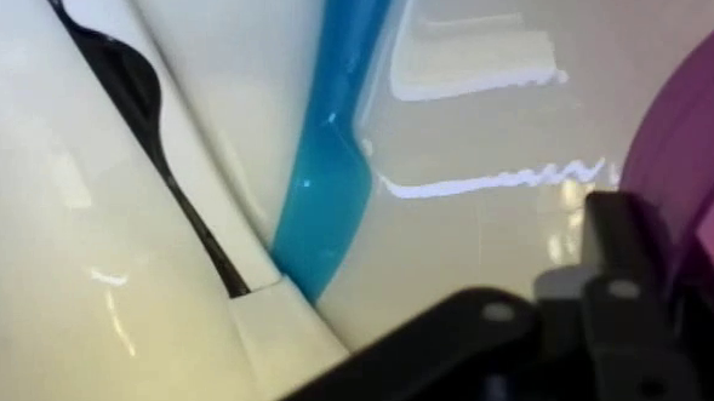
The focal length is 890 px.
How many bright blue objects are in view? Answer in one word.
One
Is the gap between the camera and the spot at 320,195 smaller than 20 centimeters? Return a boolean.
false
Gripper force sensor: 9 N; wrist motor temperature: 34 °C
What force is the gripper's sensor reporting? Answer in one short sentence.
The gripper force sensor reports 9 N.
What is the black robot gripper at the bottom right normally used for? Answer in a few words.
Grasping and holding objects
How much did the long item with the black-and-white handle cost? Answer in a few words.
Can't tell from the photo
